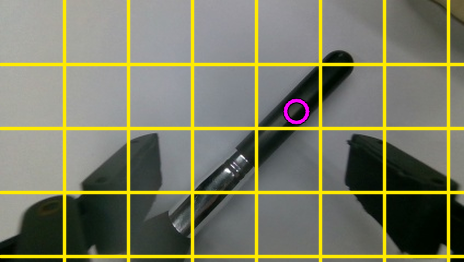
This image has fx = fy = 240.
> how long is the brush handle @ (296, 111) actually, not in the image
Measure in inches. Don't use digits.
Three inches.
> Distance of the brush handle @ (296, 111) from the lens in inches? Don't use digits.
Five inches.
